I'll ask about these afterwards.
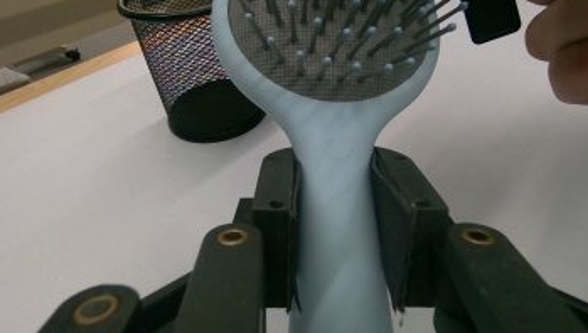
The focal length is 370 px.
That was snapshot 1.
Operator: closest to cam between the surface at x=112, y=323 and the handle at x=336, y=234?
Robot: The surface at x=112, y=323
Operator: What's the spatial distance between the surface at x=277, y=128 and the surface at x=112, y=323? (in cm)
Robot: Approximately 23.4 cm
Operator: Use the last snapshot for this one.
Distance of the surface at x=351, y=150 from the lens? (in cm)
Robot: Approximately 9.4 cm
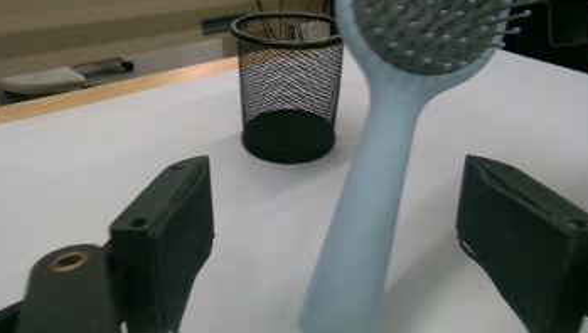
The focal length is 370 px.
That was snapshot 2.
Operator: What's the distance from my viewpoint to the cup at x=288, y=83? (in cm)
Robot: Approximately 26.0 cm
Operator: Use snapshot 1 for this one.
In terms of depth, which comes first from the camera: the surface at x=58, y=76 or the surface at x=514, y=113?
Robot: The surface at x=514, y=113
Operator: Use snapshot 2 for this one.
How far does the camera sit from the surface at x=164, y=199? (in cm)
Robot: Approximately 7.8 cm
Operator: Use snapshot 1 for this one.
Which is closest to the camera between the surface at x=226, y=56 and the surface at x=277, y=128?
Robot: The surface at x=226, y=56
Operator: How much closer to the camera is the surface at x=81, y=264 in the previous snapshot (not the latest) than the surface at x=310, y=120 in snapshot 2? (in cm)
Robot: 7.3 cm
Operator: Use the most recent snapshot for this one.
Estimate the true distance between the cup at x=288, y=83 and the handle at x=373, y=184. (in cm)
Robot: Approximately 13.8 cm
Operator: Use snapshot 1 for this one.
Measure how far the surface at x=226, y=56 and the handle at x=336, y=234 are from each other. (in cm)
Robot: Approximately 5.5 cm
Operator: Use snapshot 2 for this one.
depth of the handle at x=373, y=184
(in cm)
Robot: Approximately 14.4 cm
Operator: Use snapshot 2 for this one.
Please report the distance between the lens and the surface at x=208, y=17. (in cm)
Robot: Approximately 143.7 cm
